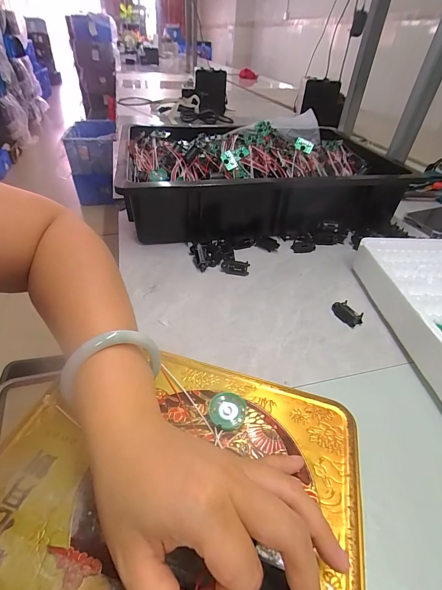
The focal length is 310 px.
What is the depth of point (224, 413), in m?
0.225
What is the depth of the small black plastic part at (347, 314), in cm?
33.7
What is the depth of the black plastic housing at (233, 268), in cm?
39.4
